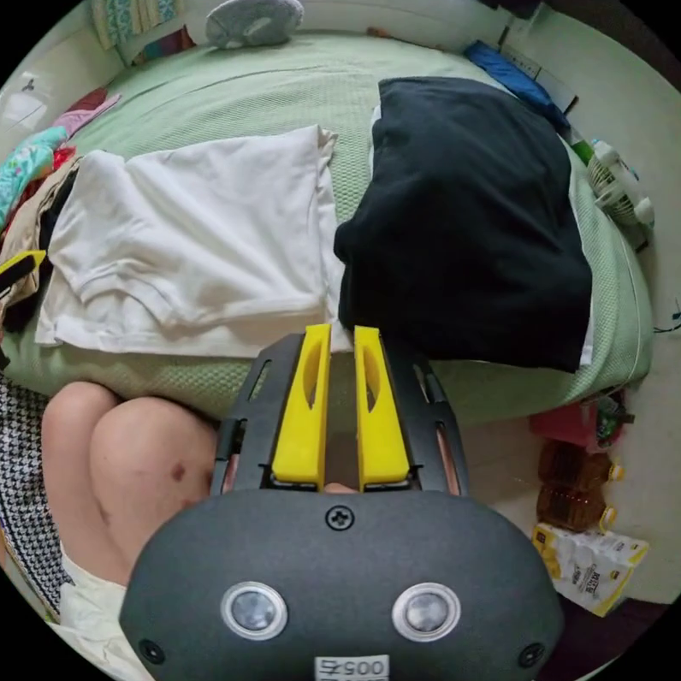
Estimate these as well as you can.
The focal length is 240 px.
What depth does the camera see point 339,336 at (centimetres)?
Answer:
approx. 22.7 cm
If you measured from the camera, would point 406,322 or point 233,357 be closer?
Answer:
point 406,322
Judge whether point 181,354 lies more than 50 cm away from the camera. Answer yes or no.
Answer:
no
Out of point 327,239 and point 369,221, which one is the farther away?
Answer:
point 327,239
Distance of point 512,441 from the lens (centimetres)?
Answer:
approx. 77.4 cm
